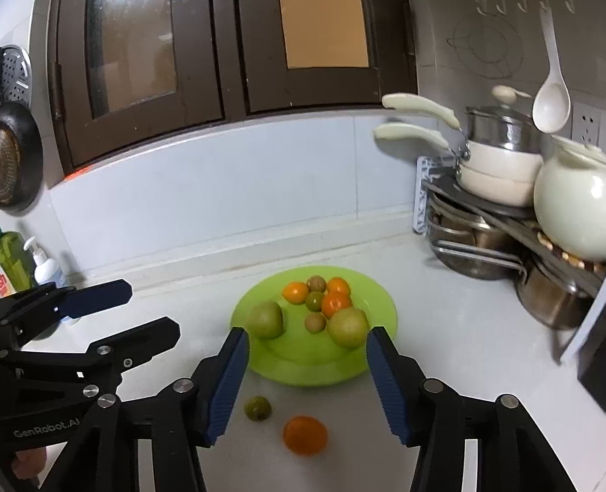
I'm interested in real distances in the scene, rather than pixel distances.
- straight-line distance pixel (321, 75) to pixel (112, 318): 59.7 centimeters
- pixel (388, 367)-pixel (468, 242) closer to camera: pixel (388, 367)
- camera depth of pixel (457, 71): 39.4 centimeters
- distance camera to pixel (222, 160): 42.6 centimeters
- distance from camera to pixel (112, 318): 40.4 centimeters
